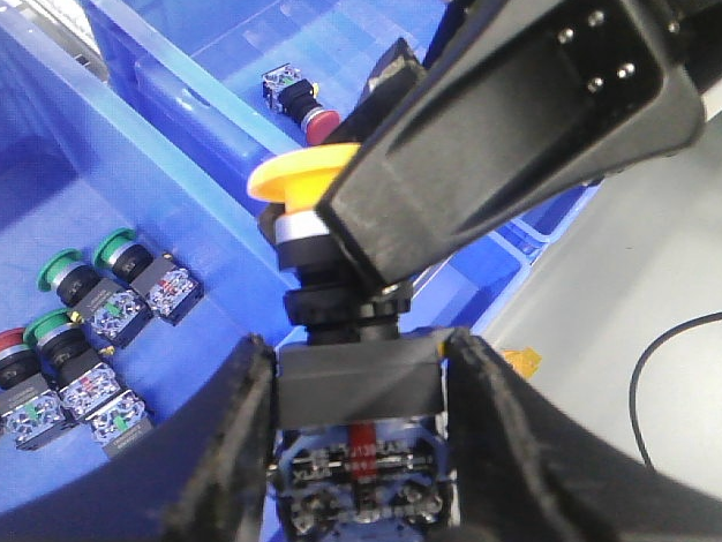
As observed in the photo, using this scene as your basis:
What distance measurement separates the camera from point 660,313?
1.36 meters

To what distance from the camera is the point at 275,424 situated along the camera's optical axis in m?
0.11

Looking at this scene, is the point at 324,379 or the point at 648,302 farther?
the point at 648,302

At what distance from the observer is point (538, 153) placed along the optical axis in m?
0.11

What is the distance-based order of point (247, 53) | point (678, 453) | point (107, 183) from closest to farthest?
point (107, 183) < point (247, 53) < point (678, 453)

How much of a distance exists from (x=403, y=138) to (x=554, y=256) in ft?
4.60

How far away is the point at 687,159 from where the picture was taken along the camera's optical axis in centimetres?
157.1

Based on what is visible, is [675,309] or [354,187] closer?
[354,187]

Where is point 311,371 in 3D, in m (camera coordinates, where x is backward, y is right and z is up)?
(-0.112, -0.010, -0.020)

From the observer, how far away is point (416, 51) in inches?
23.34

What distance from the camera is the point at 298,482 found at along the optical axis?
11.4 centimetres

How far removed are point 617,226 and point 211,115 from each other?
1350 millimetres

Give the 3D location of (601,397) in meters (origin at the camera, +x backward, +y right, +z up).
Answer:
(-1.267, 0.528, -0.276)

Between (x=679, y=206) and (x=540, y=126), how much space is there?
1609mm

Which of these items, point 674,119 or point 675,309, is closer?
point 674,119

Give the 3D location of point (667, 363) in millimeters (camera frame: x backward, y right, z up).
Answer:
(-1307, 694, -210)

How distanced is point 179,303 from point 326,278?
1.071 ft

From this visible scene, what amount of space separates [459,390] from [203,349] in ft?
1.15

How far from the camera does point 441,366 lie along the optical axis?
120mm

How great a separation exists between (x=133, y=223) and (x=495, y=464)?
42.1 cm

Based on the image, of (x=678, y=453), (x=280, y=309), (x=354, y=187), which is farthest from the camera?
(x=678, y=453)

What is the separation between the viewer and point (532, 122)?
0.11m

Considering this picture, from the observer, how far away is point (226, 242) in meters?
0.32
